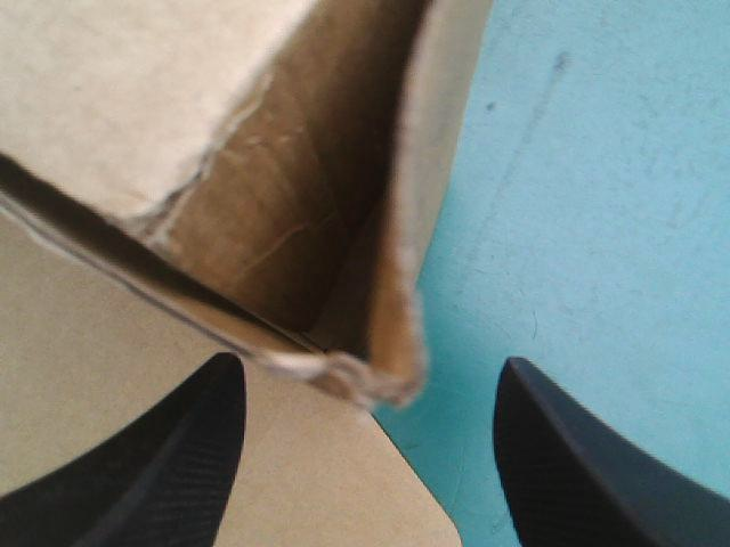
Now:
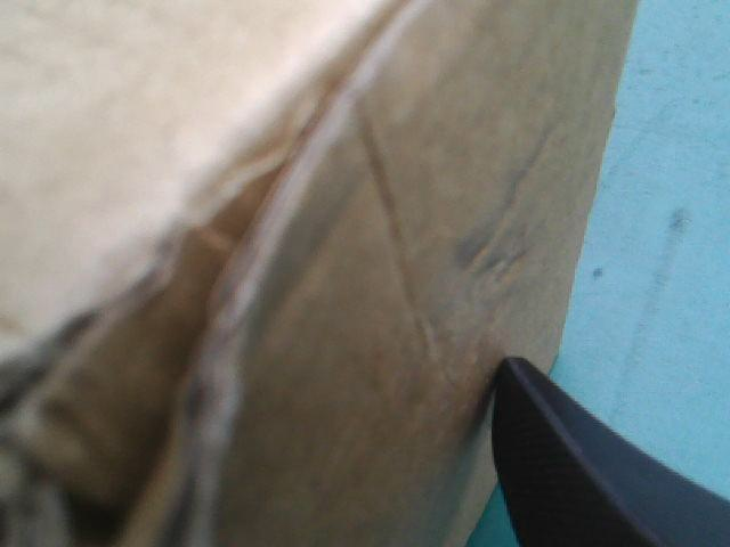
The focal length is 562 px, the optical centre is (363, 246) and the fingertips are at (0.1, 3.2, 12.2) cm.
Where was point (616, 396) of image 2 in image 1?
[490, 206]
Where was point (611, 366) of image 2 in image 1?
[490, 184]
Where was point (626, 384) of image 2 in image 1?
[499, 198]
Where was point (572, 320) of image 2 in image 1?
[464, 148]
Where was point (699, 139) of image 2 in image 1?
out of view
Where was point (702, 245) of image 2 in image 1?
[575, 85]
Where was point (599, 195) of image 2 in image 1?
[500, 35]
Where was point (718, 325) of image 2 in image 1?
[576, 153]
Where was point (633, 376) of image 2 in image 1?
[505, 192]
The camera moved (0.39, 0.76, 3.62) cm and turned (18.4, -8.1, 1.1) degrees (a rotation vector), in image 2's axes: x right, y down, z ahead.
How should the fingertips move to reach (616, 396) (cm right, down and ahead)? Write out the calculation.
Same point in image 1: (490, 206)
Lens distortion: small, but the point shifts too little to triangulate reliably
Depth ~ 19.8 cm
Right of the camera = (x - centre x) * depth / focal length = (616 - 363) * 19.8 / 562 = 8.9 cm
Down from the camera = (y - centre y) * depth / focal length = (396 - 246) * 19.8 / 562 = 5.3 cm
From the fingertips = (right, down, depth) - fingertips = (8.9, 5.3, 19.8) - (0.1, 3.2, 12.2) = (8.8, 2.1, 7.6) cm
Between the fingers? no
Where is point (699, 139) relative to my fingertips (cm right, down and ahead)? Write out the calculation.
Same point in image 1: out of view, so can't triangulate
Depth ~ 23.2 cm
Right of the camera ~ 13.7 cm
Down from the camera ~ -4.4 cm
From the fingertips = (right, down, depth) - fingertips = (13.7, -4.4, 23.2) - (0.1, 3.2, 12.2) = (13.6, -7.6, 11.0) cm
Between the fingers? no
